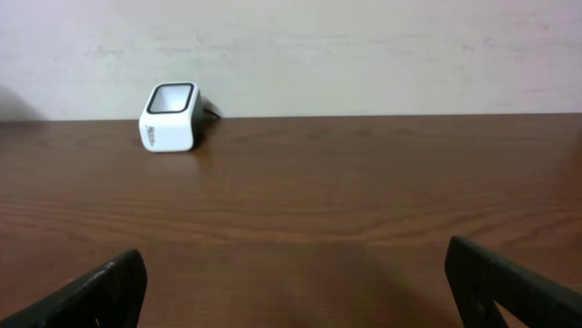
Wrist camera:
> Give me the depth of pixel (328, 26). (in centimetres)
52.2 cm.
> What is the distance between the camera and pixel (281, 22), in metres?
0.523 m.
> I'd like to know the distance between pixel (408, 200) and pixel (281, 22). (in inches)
14.7 in.
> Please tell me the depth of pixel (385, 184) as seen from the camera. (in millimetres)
398 mm.
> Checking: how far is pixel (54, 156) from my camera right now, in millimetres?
509 mm.
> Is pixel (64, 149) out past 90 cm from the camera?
No.
